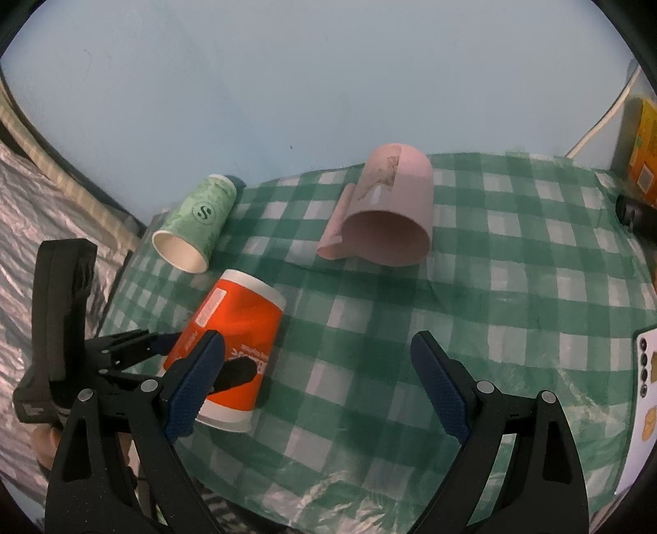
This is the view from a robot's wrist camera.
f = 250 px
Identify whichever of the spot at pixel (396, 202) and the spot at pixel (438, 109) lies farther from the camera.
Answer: The spot at pixel (438, 109) is further away.
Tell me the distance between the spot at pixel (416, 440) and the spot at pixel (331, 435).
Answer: My estimate is 7 centimeters.
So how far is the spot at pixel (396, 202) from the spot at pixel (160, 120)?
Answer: Roughly 37 centimeters in a straight line.
